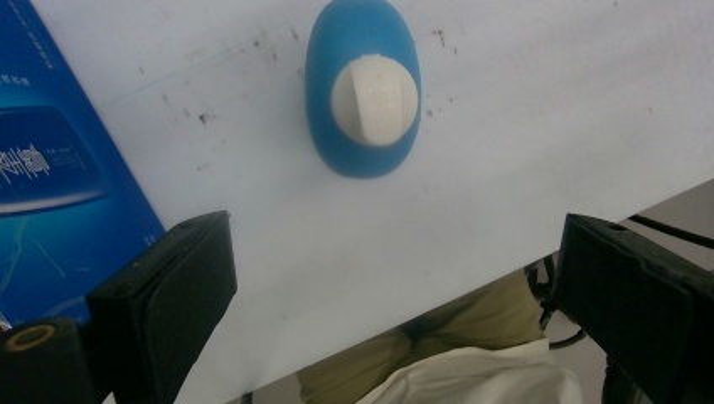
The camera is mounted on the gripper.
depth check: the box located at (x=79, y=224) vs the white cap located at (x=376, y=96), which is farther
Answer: I'd go with the box.
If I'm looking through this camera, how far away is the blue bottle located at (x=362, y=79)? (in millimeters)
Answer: Its depth is about 130 mm.
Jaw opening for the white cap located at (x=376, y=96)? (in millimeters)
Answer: Best guess: 32 mm.
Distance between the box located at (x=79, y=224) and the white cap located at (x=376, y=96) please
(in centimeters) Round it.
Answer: 21 cm
